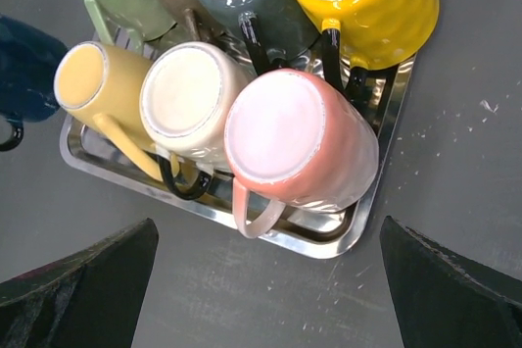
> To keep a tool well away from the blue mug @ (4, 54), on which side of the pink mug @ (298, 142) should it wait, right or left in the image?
right
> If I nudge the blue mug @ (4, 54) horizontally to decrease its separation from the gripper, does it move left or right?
right
